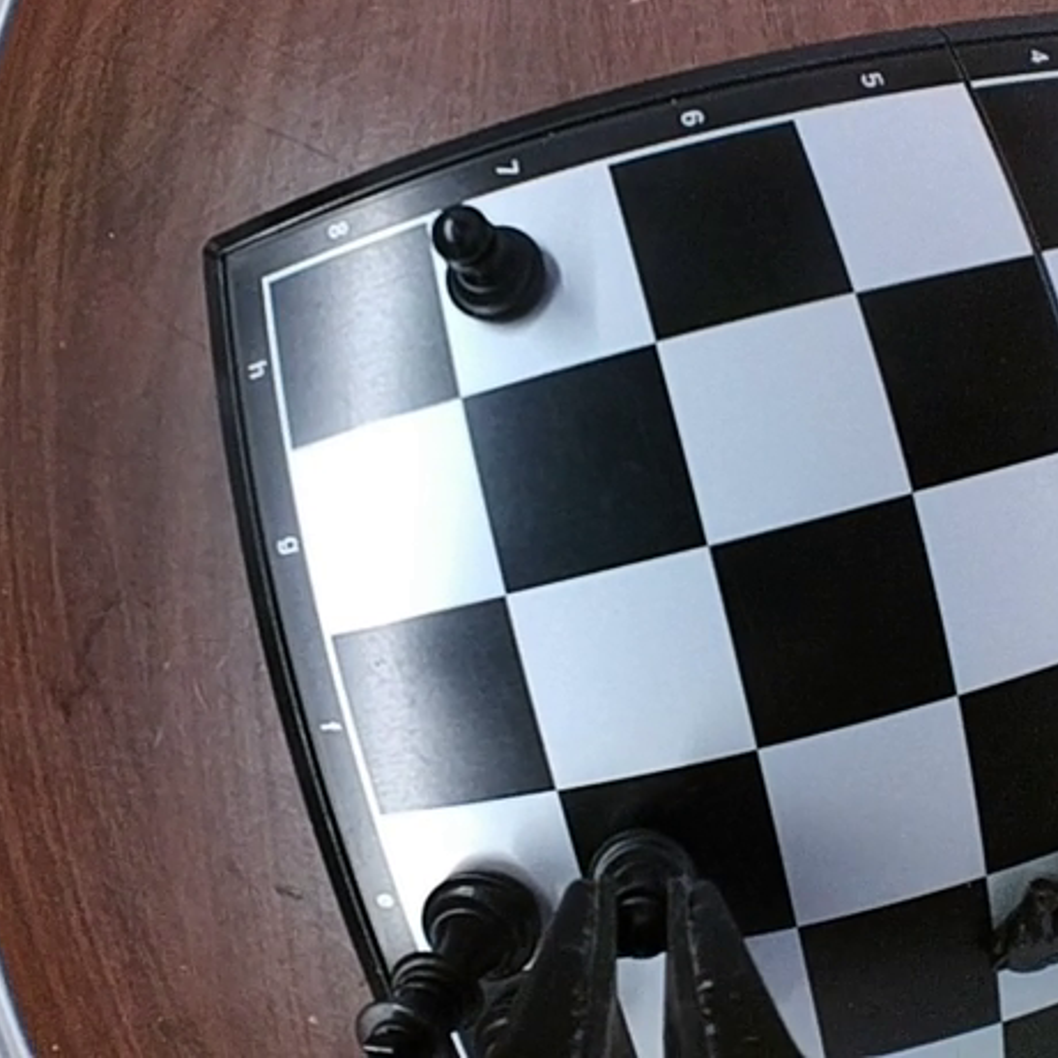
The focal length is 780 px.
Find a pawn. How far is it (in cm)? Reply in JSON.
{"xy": [495, 263], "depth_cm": 10.9}
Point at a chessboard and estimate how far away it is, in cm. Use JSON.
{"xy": [921, 401], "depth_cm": 11.1}
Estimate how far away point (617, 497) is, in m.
0.116
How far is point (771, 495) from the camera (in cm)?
11.3
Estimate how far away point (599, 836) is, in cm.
11.4
